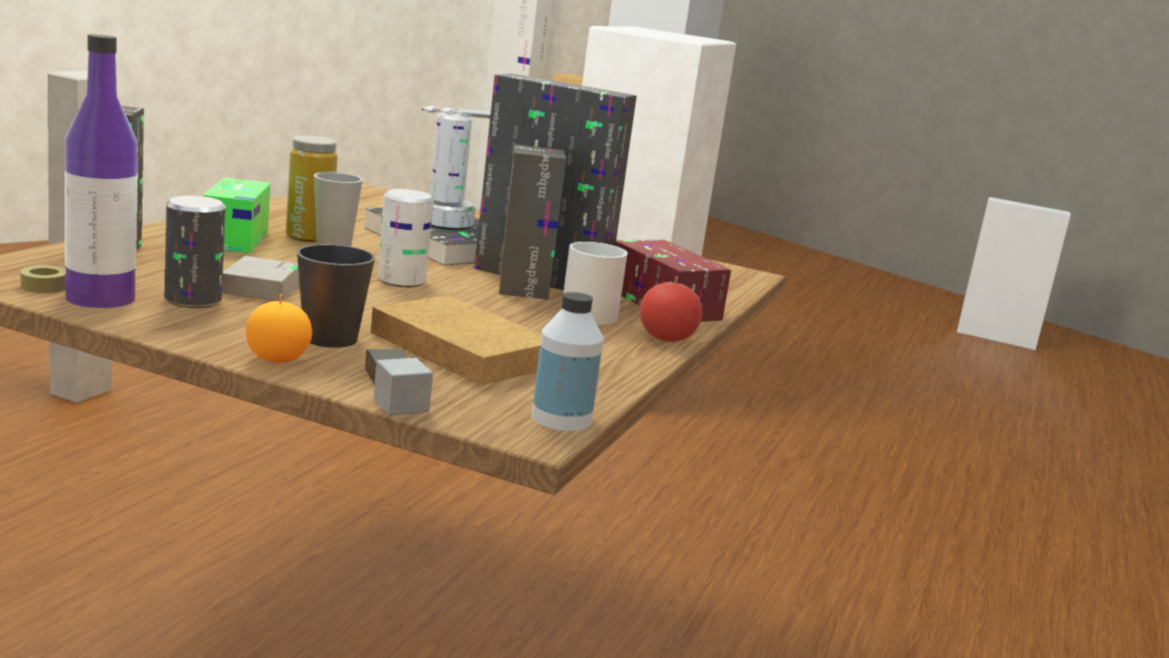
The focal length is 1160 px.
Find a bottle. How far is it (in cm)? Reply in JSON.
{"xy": [100, 189], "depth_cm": 128.6}
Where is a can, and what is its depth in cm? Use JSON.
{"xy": [194, 251], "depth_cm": 134.3}
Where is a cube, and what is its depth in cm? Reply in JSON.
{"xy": [403, 386], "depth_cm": 113.4}
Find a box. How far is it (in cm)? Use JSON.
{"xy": [588, 164], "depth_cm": 159.3}
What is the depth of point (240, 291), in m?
1.43
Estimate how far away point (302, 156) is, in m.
1.68
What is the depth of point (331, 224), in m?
1.65
